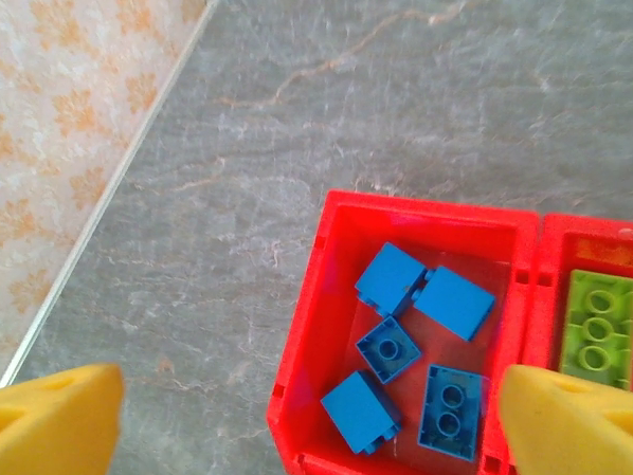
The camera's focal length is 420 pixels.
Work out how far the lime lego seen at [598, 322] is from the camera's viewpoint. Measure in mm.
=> 231 mm.
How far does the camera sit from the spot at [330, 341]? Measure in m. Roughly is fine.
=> 0.27 m.
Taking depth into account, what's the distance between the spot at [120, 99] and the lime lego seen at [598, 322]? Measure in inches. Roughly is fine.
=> 21 in.
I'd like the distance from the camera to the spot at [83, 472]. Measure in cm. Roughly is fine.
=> 8 cm.
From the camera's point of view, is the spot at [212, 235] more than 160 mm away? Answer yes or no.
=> Yes.
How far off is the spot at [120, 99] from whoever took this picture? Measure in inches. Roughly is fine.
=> 20 in.
